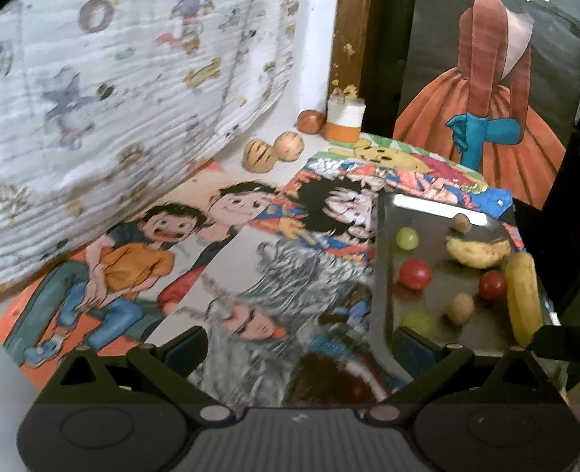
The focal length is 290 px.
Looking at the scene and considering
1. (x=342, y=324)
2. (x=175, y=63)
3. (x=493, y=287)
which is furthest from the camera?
(x=175, y=63)

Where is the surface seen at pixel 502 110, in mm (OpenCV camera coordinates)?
(636, -398, 644)

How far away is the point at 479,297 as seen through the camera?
9.72 inches

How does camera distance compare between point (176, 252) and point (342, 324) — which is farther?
point (176, 252)

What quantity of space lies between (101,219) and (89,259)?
0.04m

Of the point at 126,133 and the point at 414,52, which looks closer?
the point at 126,133

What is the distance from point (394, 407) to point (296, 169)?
1.458ft

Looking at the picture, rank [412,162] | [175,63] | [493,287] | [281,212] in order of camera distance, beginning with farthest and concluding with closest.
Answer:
[412,162], [281,212], [175,63], [493,287]

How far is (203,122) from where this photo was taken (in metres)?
0.35

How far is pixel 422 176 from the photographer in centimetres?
44.8

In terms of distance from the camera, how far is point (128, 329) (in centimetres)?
18.7

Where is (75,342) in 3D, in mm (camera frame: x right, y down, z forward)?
(-167, 78, 166)

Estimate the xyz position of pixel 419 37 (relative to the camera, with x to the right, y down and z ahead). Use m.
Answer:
(0.375, -0.601, 0.647)

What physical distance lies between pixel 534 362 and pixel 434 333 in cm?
15.7

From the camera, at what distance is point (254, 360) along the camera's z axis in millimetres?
180

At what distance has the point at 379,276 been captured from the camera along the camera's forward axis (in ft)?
0.81

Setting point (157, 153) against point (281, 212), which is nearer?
point (157, 153)

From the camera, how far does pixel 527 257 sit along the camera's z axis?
0.23 m

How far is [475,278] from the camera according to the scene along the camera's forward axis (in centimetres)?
27.1

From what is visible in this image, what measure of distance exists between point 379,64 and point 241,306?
848mm

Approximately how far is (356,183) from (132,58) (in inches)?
14.15

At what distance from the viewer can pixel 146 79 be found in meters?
0.24

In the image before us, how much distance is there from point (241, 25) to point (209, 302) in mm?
369
